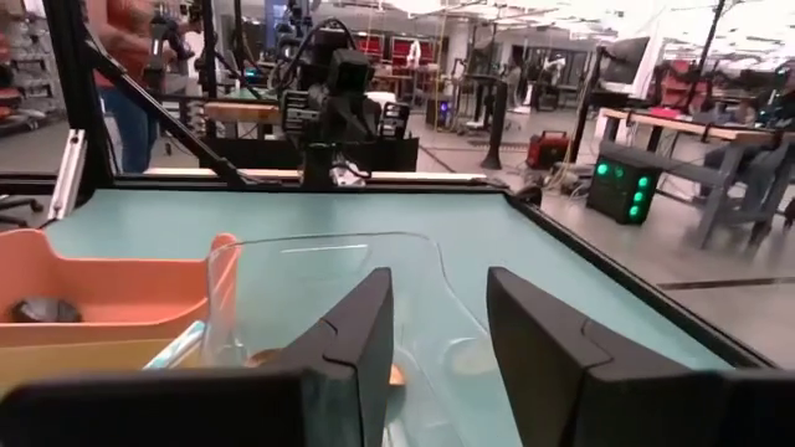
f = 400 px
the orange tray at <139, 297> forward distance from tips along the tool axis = 23.5 cm
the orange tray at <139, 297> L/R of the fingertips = left
